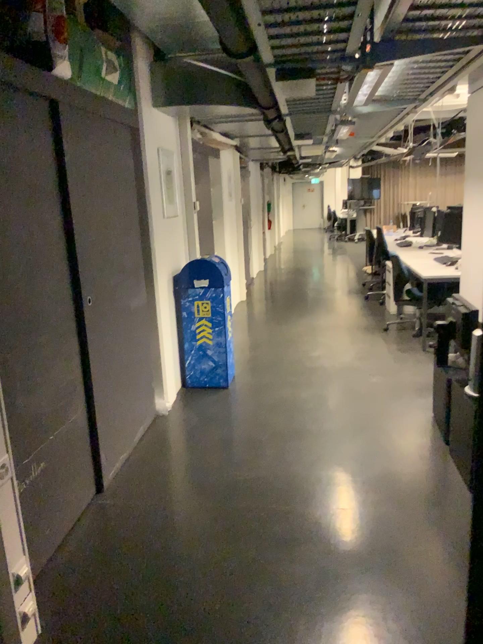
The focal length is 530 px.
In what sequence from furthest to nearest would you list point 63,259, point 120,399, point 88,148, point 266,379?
point 266,379
point 120,399
point 88,148
point 63,259

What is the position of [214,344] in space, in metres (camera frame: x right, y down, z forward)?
(-0.22, 0.24, 4.39)

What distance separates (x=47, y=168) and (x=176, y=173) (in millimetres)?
2218

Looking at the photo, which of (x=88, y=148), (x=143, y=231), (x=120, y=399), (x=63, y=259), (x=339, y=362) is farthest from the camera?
(x=339, y=362)

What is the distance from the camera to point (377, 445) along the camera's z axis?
329 cm

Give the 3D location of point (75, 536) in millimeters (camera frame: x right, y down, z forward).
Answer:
(-777, 1041, 2521)

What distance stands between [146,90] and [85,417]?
215cm

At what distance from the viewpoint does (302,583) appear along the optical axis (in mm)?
2166

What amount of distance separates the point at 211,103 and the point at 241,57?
147cm

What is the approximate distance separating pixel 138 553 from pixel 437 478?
1609mm

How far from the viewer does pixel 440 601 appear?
81.3 inches

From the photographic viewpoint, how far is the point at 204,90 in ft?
12.7

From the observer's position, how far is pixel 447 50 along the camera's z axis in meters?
2.40

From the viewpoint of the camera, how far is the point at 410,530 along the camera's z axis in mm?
2463

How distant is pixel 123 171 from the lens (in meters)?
3.35

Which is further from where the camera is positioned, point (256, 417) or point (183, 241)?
point (183, 241)

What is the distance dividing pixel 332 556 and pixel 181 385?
7.85 ft

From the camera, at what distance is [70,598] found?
2.14 metres

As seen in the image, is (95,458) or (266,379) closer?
(95,458)

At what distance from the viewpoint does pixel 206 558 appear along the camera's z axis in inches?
92.1

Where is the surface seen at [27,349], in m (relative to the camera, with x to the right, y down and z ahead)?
(-0.88, 0.14, 2.21)

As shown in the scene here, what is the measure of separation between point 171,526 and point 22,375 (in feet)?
3.42

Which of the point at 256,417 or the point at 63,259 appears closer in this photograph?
the point at 63,259
